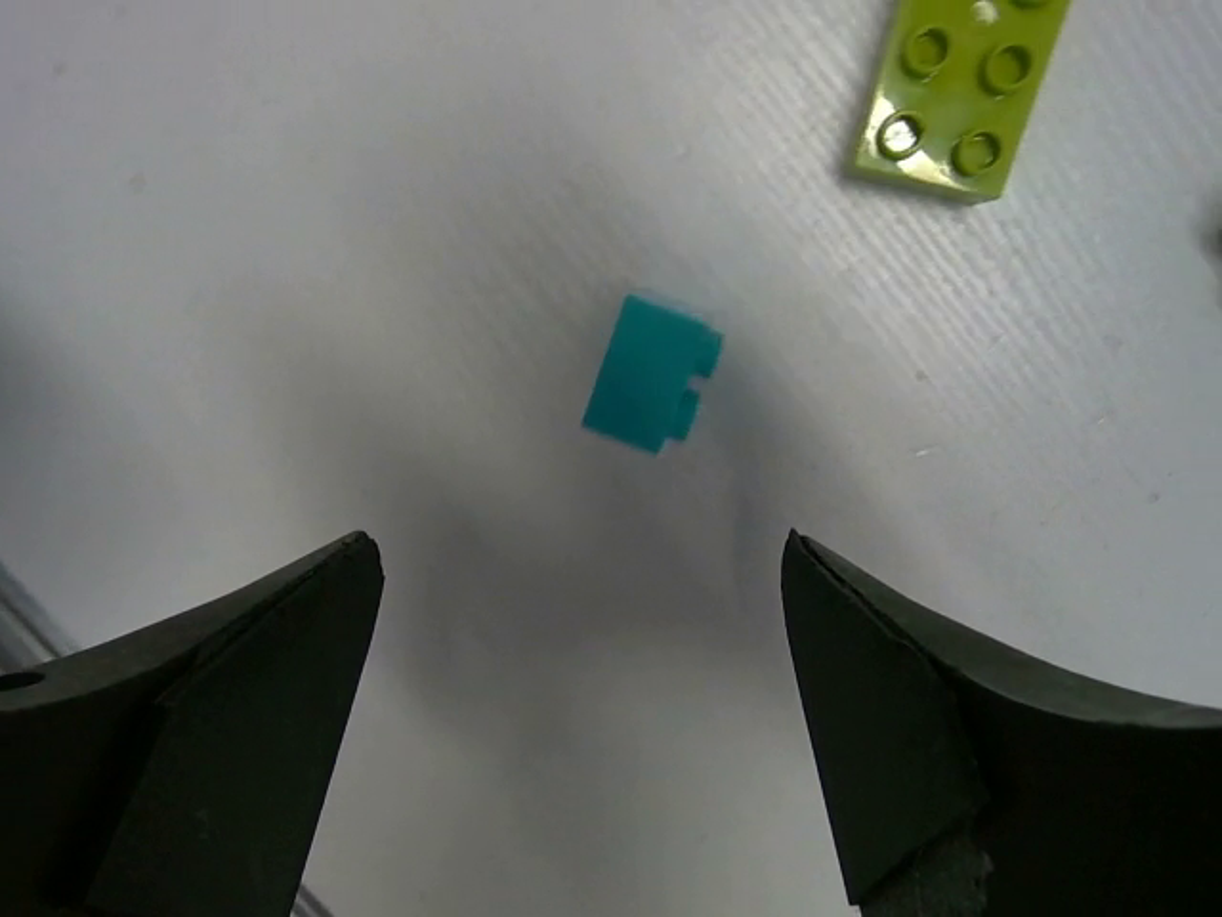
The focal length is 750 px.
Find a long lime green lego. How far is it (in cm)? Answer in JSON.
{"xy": [965, 62], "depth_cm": 14.8}
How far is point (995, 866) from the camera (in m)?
0.070
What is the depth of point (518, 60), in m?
0.180
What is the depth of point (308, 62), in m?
0.188
